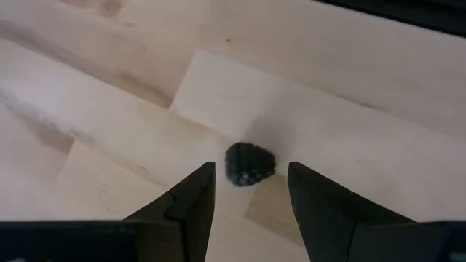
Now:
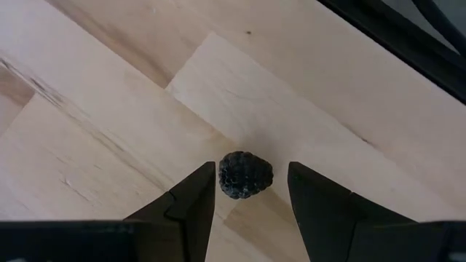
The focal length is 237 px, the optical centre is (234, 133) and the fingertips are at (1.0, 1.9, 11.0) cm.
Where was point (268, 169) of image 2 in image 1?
[271, 158]
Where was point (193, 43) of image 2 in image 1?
[184, 64]
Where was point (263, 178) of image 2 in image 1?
[265, 168]
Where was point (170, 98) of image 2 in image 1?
[175, 116]
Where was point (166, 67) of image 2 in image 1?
[167, 91]
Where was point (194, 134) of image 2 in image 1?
[201, 141]
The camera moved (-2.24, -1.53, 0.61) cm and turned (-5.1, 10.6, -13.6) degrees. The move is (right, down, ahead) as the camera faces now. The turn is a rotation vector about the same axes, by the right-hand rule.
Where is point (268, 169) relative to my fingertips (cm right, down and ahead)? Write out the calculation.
Same point in image 1: (271, 158)
Lens distortion: small
Corrected for the turn = (271, 158) rotated by (5.1, -10.6, 13.6) degrees = (223, 140)
Disparity in x = 223 - 268 = -45 px
Pixels from centre = 223 - 234 = -11 px
Depth = (focal length * move right - pixels from centre * move ahead) / disparity = (237 * (-2.24) - (-11) * 0.61) / (-45) = (-530.88 - (-6.71)) / (-45) = -524.17 / (-45) = 11.6 cm
Right of the camera = (x - centre x) * depth / focal length = (268 - 234) * 11.6 / 237 = 1.7 cm
Down from the camera = (y - centre y) * depth / focal length = (169 - 133) * 11.6 / 237 = 1.8 cm
Offset = (right, down, depth) - fingertips = (1.7, 1.8, 11.6) - (1.0, 1.9, 11.0) = (0.7, -0.1, 0.6) cm
Between the fingers? maybe
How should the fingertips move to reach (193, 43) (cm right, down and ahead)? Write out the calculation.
Same point in image 1: (184, 64)
Lens distortion: small
Corrected for the turn = (184, 64) rotated by (5.1, -10.6, 13.6) degrees = (156, 20)
Disparity in x = 156 - 193 = -37 px
Pixels from centre = 156 - 234 = -78 px
Depth = (focal length * move right - pixels from centre * move ahead) / disparity = (237 * (-2.24) - (-78) * 0.61) / (-37) = (-530.88 - (-47.58)) / (-37) = -483.3 / (-37) = 13.1 cm
Right of the camera = (x - centre x) * depth / focal length = (193 - 234) * 13.1 / 237 = -2.3 cm
Down from the camera = (y - centre y) * depth / focal length = (43 - 133) * 13.1 / 237 = -5.0 cm
Offset = (right, down, depth) - fingertips = (-2.3, -5.0, 13.1) - (1.0, 1.9, 11.0) = (-3.3, -6.9, 2.1) cm
Between the fingers? no
